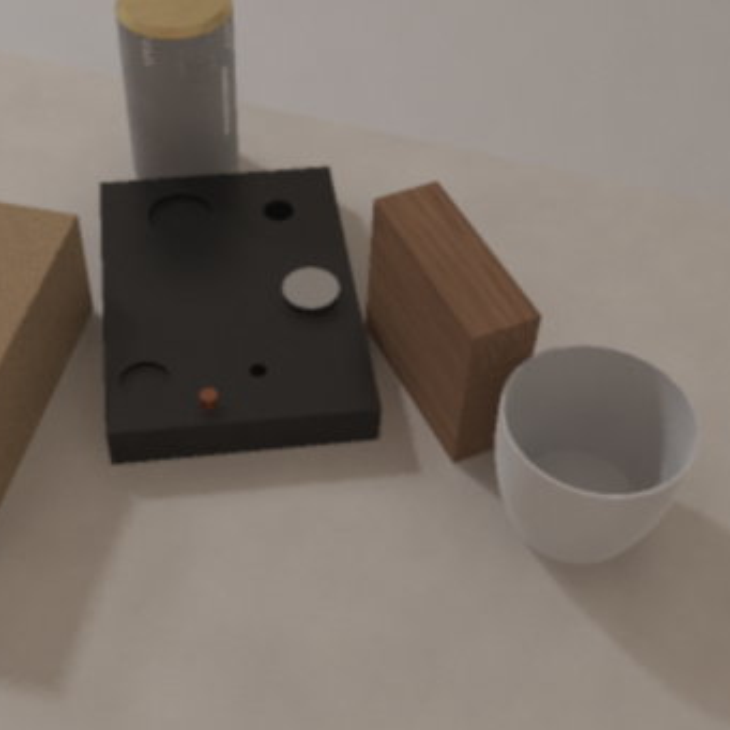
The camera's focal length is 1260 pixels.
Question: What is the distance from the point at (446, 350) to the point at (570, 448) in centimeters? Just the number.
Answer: 9.0

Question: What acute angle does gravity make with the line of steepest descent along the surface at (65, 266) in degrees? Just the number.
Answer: 1

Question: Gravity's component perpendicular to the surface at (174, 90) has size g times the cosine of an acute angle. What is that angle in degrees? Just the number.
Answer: 90

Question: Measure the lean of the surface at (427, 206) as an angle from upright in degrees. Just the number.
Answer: 90

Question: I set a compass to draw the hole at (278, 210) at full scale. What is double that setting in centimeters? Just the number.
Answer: 1.8

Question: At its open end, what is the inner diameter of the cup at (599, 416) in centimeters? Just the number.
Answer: 8.6

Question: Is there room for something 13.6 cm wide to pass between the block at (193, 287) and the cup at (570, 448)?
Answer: no

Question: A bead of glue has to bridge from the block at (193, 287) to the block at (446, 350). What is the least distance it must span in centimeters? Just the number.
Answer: 0.5

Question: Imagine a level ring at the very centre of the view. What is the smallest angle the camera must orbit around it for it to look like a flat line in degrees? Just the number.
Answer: 49

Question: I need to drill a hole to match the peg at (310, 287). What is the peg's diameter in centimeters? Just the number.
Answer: 3.0

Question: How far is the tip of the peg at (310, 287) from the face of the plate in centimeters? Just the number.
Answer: 0.6

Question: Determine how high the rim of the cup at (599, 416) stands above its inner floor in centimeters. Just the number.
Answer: 6.8

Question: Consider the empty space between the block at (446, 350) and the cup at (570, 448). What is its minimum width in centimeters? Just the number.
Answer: 0.4

